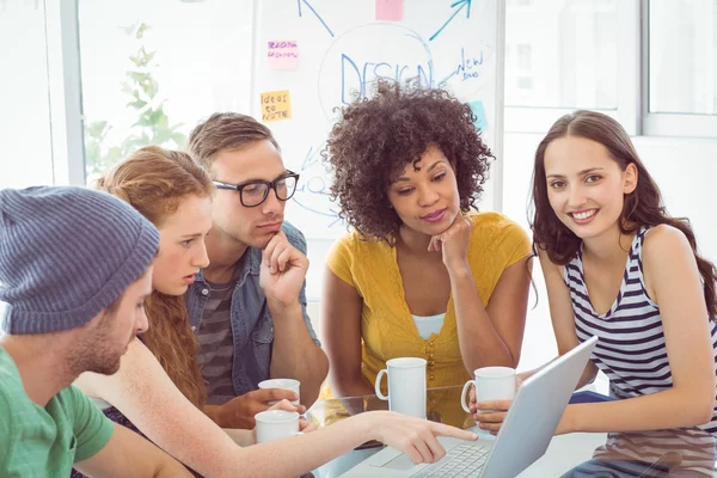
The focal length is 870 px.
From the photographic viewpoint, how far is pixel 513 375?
1535 millimetres

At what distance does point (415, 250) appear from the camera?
7.16ft

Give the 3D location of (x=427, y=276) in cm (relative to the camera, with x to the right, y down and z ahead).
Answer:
(17, 9, 216)

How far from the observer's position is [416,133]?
205cm

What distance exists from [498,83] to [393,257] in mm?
1112

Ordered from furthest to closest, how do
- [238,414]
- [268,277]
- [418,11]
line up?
[418,11], [268,277], [238,414]

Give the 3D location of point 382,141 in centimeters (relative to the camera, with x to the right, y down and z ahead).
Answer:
(6, -23, 206)

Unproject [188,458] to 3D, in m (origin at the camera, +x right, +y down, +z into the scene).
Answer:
(-0.26, 0.34, 1.35)

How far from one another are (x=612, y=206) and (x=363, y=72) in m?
1.41

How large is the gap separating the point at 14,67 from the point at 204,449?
2665mm

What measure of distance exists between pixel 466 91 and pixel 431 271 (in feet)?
3.47

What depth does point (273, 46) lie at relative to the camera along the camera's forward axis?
3.03 metres

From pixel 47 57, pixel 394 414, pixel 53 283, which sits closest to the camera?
pixel 53 283

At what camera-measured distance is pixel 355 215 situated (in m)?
2.16

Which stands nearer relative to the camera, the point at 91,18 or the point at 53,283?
the point at 53,283

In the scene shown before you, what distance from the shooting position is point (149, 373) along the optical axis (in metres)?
1.37

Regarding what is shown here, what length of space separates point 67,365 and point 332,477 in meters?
0.50

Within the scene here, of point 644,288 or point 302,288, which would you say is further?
point 302,288

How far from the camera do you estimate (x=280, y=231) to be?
200 cm

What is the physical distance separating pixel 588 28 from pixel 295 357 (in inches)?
94.6

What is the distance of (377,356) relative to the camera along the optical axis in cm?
214

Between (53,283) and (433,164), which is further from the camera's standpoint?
(433,164)

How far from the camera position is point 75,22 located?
3514mm
